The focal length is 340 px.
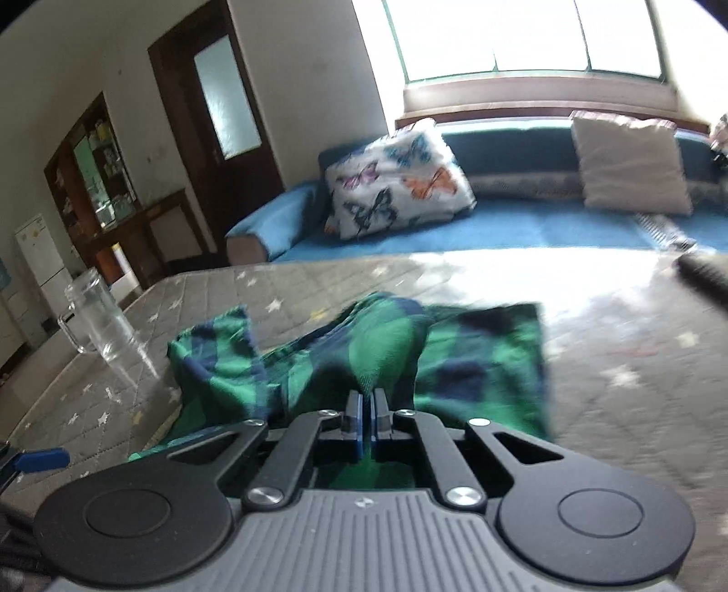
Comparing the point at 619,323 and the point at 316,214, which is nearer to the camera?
the point at 619,323

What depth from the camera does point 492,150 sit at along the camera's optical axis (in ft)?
4.66

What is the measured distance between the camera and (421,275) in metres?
0.38

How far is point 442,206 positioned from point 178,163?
2161 millimetres

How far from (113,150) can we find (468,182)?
3.50m

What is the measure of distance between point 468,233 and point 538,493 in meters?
1.29

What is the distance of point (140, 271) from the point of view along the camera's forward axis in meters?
2.63

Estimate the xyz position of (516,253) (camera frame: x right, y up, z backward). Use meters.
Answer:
(0.183, 0.076, -0.373)

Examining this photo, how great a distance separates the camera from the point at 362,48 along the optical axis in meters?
1.43

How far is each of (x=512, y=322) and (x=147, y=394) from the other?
0.38m

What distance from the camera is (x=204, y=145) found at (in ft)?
7.67

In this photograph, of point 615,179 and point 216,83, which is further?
point 216,83

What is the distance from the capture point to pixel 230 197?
2513 millimetres

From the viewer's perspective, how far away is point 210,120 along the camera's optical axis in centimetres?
223.4

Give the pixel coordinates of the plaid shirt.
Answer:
(387,360)

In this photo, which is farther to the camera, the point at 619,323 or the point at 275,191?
the point at 275,191

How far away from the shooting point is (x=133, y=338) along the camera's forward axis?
1.470 feet

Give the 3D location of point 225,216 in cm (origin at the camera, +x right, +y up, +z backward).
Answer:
(-117.7, 85.7, -263.8)
